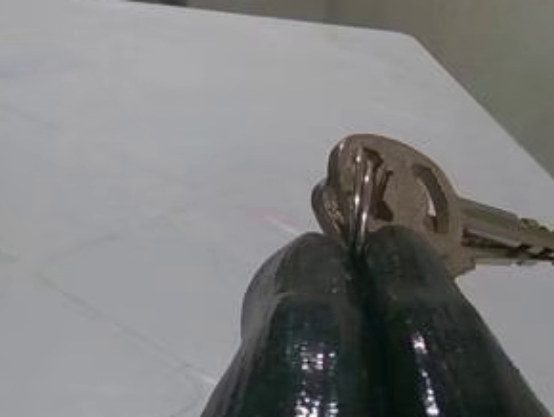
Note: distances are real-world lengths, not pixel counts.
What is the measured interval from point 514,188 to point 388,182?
36.8 cm

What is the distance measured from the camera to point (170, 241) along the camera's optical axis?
13.39 inches

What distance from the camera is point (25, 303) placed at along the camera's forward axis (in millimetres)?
287

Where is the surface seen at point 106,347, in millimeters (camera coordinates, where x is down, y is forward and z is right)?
(49, 269, -60)

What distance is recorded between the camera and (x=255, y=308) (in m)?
0.08

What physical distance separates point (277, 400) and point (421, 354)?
14 millimetres

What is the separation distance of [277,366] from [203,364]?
8.13 inches

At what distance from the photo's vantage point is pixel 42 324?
0.28 meters

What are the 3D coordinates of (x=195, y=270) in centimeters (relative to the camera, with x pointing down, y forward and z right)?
(2.6, 32.1, -3.4)

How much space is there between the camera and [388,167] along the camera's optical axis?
0.373 feet

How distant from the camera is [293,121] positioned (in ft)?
1.65

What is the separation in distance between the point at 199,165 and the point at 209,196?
39 mm

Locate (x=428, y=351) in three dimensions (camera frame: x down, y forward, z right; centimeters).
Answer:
(1.3, 6.8, 1.3)

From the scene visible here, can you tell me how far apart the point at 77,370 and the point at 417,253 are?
0.20 metres

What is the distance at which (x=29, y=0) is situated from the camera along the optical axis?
0.83 m

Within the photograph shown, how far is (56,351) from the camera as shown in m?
0.26

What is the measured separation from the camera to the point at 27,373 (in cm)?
25.3
